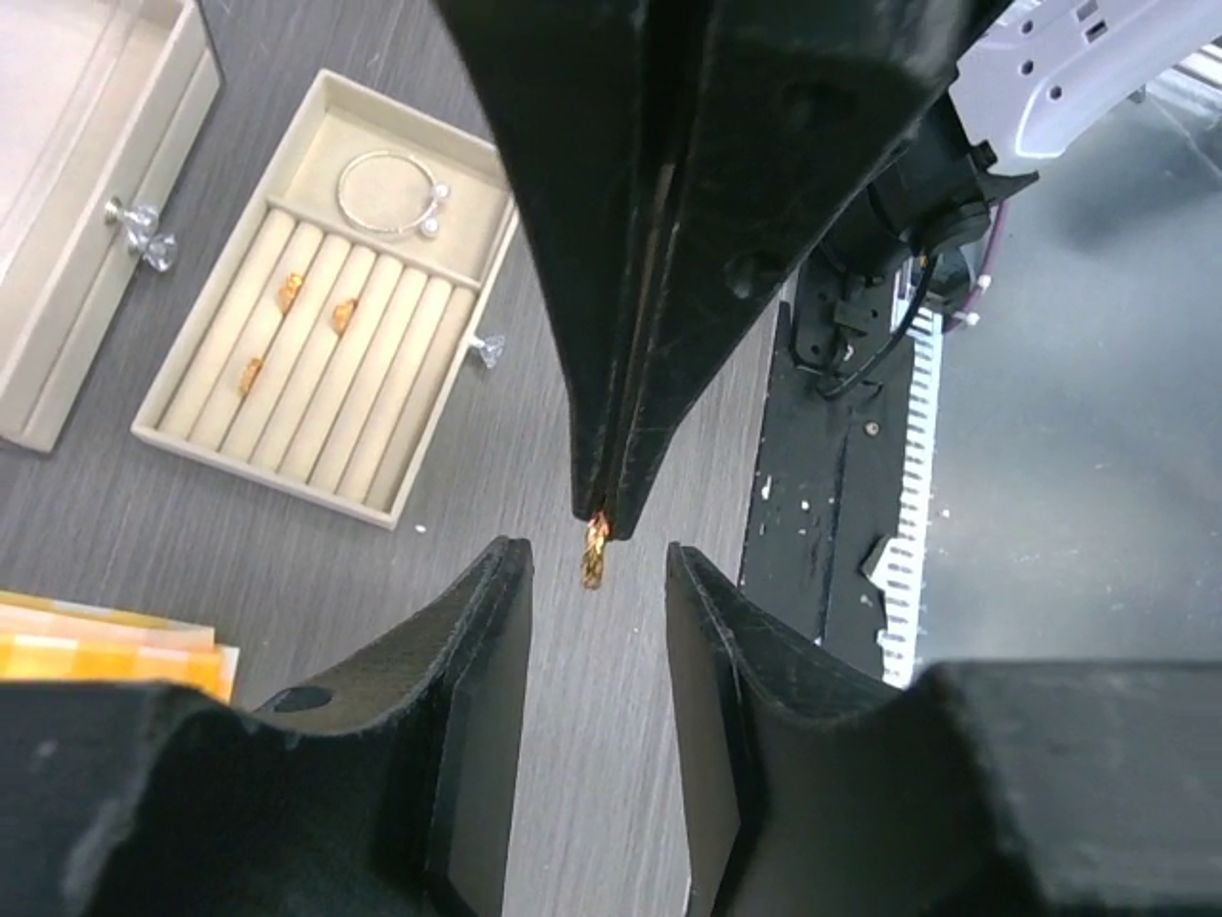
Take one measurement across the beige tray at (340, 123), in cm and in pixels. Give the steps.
Real span ≈ 13.3 cm
Opposite edges: (224, 251), (466, 350)
Span in the image = √((466 - 224)² + (350 - 251)²) = 261 px
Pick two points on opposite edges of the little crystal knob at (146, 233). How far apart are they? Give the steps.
Real span ≈ 4.0 cm
Opposite edges: (117, 199), (172, 263)
Span in the image = √((172 - 117)² + (263 - 199)²) = 84 px
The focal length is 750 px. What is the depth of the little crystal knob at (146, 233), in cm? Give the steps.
Depth = focal length × real span / span in the image = 750 × 4.0 / 84 = 35.7 cm
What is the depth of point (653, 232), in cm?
10.5
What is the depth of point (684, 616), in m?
0.106
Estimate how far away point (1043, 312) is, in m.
0.574
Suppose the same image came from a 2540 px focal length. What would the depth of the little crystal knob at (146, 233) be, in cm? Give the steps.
Depth = focal length × real span / span in the image = 2540 × 4.0 / 84 = 121.0 cm
